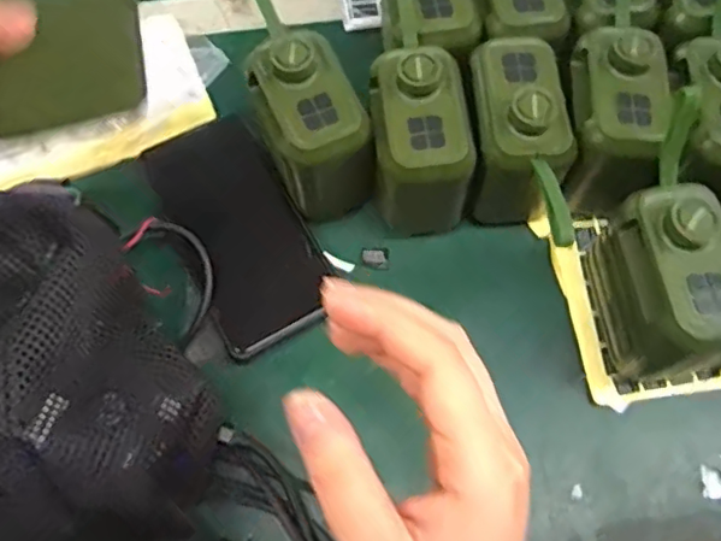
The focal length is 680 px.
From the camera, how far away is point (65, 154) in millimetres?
469

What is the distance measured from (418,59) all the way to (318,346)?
0.587 feet

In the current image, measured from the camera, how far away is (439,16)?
1.327 ft

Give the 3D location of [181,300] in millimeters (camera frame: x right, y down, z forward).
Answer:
(-108, 17, 420)

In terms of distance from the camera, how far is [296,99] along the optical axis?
15.05 inches

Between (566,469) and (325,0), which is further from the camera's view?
(325,0)

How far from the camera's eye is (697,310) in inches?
12.72

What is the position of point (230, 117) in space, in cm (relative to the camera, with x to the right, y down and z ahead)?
(-9.1, -10.9, 47.2)

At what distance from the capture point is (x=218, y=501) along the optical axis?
379 millimetres

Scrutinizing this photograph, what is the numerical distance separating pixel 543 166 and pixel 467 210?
8.4 cm

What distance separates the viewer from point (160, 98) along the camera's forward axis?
0.475 metres

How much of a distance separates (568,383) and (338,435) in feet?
0.770

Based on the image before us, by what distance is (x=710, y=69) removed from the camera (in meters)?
0.376

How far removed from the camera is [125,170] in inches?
18.23

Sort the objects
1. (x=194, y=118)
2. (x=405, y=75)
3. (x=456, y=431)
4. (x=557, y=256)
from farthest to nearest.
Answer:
1. (x=194, y=118)
2. (x=557, y=256)
3. (x=405, y=75)
4. (x=456, y=431)

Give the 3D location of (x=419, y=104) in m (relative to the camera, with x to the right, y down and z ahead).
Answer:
(0.034, -0.095, 0.377)

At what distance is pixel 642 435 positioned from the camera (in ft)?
1.300

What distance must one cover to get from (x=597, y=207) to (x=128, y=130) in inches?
12.67

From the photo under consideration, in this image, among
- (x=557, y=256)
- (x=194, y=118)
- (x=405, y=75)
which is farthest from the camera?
(x=194, y=118)

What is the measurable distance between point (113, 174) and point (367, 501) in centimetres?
33.2

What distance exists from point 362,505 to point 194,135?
32.7 cm

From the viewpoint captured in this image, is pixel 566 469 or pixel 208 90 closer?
pixel 566 469

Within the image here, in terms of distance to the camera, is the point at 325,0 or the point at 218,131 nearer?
the point at 218,131
